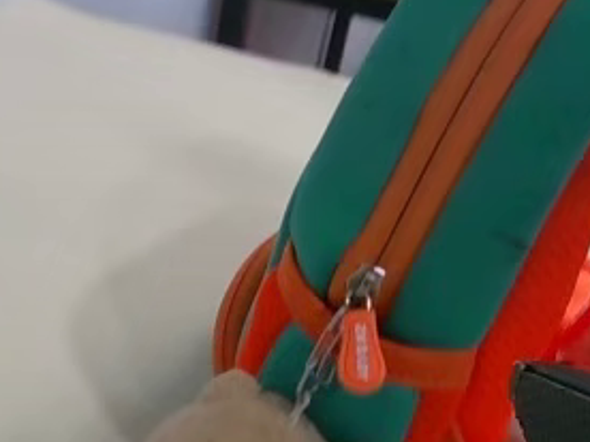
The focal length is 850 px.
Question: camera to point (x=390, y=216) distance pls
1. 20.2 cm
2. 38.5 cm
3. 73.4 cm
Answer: 1. 20.2 cm

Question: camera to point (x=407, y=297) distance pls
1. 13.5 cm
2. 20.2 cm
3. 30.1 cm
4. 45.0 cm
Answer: 2. 20.2 cm

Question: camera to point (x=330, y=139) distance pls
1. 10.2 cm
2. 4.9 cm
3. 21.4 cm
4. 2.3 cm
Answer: 3. 21.4 cm

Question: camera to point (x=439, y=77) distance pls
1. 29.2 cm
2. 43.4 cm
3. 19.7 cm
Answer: 3. 19.7 cm

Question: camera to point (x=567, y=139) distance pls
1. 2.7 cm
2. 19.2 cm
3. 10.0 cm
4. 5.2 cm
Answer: 2. 19.2 cm

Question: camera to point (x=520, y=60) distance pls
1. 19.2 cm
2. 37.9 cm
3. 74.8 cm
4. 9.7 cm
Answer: 1. 19.2 cm

